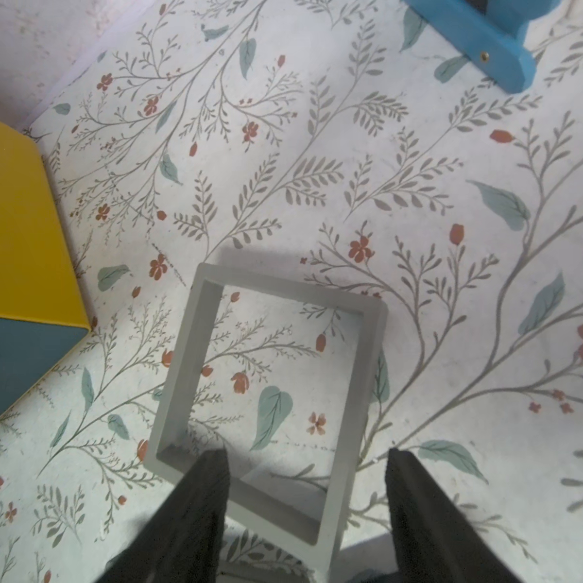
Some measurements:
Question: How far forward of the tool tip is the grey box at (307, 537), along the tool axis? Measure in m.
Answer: 0.022m along the approach axis.

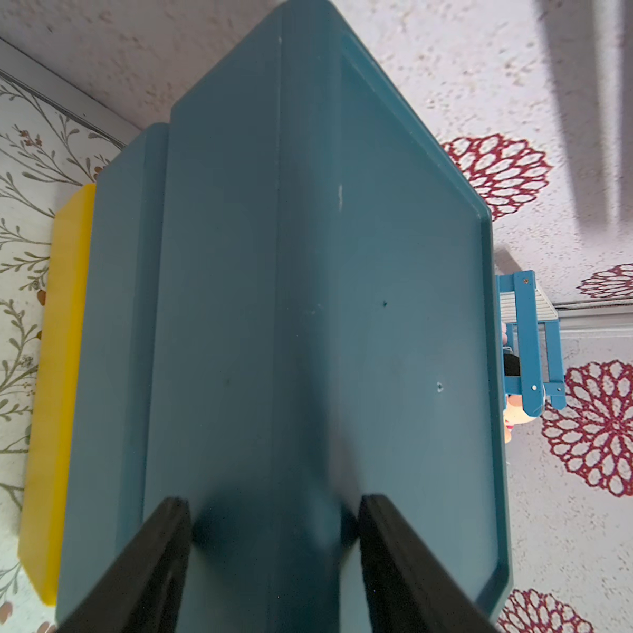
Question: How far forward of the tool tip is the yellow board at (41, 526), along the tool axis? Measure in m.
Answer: 0.050m along the approach axis.

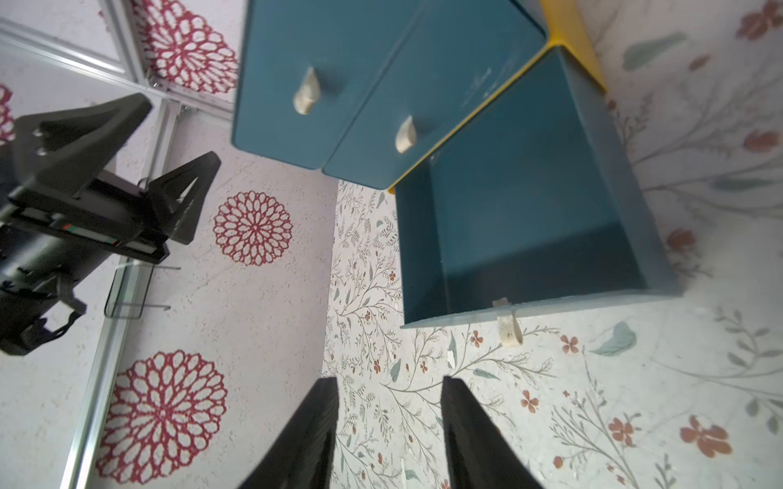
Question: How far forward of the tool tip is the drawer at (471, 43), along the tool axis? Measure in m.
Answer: 0.119m along the approach axis.

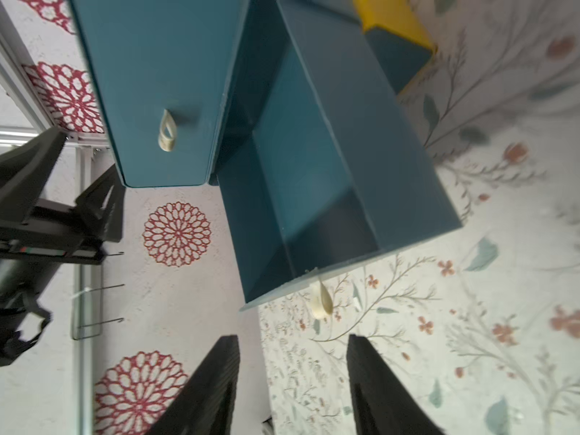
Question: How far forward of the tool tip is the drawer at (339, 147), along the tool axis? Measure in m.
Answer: 0.035m along the approach axis.

